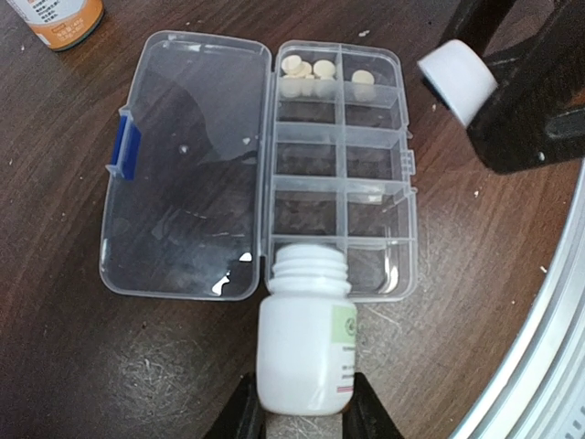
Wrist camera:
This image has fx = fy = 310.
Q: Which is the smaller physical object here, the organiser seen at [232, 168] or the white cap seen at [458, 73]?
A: the white cap
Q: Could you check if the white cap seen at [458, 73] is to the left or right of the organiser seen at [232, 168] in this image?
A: right
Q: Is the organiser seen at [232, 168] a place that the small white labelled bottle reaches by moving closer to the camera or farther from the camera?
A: farther
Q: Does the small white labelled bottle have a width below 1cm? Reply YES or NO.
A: NO
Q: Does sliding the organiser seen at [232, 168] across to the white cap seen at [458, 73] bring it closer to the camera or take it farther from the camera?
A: closer
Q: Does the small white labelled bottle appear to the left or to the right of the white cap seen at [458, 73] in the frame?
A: left
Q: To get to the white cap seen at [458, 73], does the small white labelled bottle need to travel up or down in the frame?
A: up
